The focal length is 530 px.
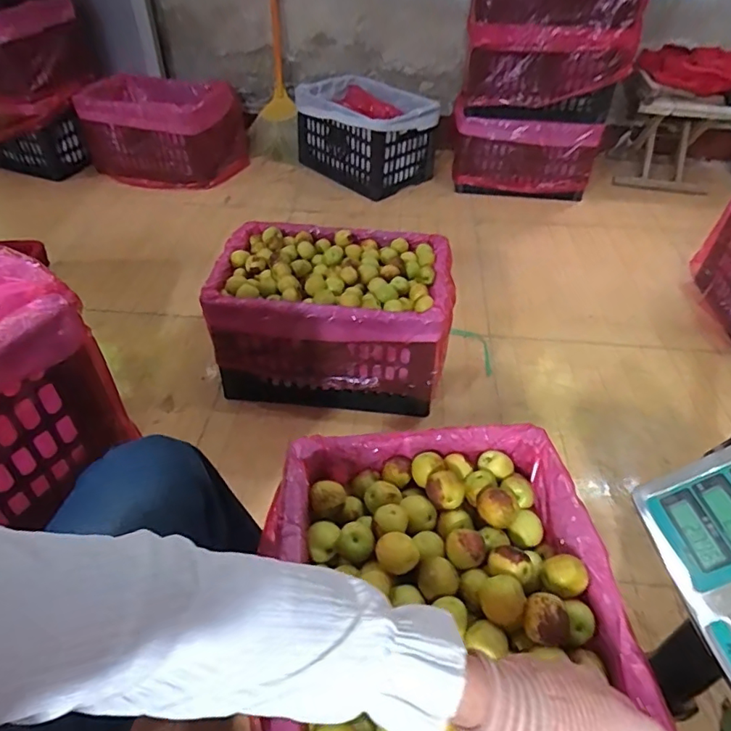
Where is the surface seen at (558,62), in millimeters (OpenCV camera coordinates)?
(596, -939, 1654)

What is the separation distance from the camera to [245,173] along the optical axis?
196.0 cm

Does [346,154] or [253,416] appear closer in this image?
[253,416]

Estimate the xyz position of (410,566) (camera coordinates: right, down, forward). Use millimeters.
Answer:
(43, 190, 506)

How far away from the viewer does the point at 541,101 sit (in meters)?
1.737

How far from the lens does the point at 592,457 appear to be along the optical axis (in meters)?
1.023

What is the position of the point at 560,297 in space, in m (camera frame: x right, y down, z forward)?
(0.533, -0.185, 1.457)

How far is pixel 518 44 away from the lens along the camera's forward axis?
1.644 m

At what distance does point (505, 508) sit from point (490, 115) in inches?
63.31

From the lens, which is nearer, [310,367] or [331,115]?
[310,367]

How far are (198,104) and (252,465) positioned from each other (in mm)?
1503

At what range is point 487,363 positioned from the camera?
4.069 ft

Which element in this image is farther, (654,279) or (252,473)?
(654,279)

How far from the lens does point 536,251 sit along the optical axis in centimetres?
167.2

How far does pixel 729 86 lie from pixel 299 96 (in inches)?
57.33

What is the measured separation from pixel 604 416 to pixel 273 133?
166.5 centimetres

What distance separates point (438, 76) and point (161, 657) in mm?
2352

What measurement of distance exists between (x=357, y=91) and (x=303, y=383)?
1.338m

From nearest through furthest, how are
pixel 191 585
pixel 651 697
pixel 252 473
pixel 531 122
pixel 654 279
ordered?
pixel 191 585, pixel 651 697, pixel 252 473, pixel 654 279, pixel 531 122

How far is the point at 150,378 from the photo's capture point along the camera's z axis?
1146mm

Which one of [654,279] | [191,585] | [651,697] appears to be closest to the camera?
[191,585]

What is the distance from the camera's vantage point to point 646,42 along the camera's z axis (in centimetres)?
202.5

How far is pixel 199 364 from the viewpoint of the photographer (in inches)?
47.86
